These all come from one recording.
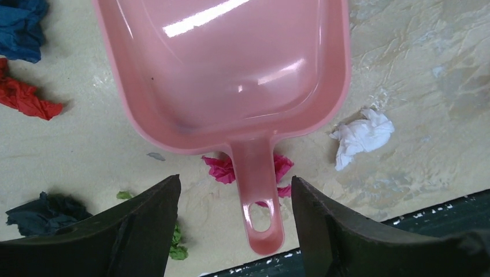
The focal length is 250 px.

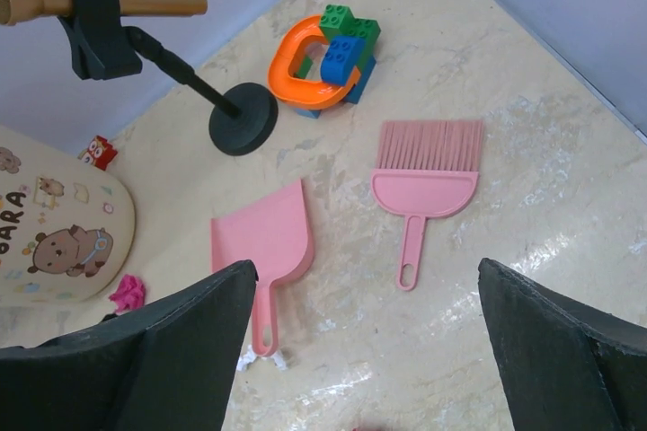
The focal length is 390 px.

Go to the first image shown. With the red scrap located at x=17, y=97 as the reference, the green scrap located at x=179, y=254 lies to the right in the picture.
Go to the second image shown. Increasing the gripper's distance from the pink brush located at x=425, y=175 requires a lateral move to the left.
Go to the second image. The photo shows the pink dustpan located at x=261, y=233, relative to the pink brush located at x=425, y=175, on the left.
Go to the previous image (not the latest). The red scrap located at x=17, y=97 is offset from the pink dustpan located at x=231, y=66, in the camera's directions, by 14.7 cm left, 2.3 cm down and 0.6 cm back.
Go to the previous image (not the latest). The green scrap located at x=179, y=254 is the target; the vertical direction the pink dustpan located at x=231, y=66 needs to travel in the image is down.
